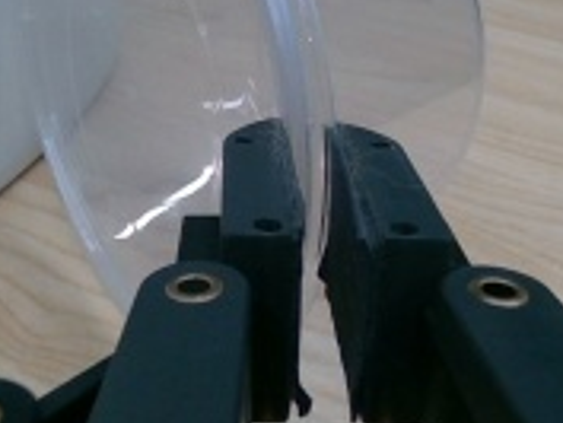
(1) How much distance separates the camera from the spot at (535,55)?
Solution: The camera is 29.6 cm from the spot at (535,55).
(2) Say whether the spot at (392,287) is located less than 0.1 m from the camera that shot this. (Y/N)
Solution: Y
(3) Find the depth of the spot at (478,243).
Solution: 22.2 cm from the camera.
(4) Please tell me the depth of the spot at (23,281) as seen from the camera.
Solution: About 20.3 cm from the camera.
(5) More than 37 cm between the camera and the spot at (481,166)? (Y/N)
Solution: N
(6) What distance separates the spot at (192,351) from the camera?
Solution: Around 6.4 cm.
